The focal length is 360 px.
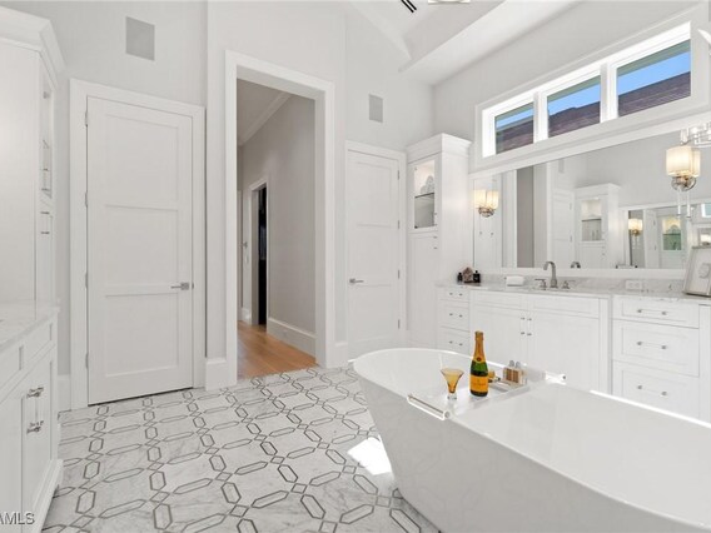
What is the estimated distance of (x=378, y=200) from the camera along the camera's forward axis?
435 centimetres

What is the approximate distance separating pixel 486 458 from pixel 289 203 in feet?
13.5

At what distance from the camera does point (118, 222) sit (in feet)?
9.34

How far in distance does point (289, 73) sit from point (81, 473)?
356 centimetres

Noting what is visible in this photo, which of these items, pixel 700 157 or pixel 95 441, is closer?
pixel 95 441

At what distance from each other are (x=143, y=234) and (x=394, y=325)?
288cm

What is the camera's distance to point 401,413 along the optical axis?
1.50 metres

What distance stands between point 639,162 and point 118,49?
4.28m

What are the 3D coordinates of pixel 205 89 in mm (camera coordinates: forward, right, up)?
(3186, -1326, 1565)

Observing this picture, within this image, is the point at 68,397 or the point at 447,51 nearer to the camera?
the point at 68,397

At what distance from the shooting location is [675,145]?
2.80 meters

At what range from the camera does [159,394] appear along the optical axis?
299cm

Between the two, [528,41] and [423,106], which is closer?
[528,41]

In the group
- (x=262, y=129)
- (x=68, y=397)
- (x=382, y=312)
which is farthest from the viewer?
(x=262, y=129)

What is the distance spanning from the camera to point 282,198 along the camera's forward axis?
5.01 metres

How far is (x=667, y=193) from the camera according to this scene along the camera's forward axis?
2849mm

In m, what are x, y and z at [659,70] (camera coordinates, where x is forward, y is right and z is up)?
(2.90, 2.37, 1.53)

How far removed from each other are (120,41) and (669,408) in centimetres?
480

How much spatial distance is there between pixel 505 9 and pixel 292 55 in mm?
2078

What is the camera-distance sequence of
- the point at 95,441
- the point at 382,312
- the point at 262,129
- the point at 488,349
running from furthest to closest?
1. the point at 262,129
2. the point at 382,312
3. the point at 488,349
4. the point at 95,441

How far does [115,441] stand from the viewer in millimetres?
2229

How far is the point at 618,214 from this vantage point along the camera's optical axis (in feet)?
10.3

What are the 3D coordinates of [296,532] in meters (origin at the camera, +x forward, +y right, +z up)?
(1.51, -0.25, -1.10)
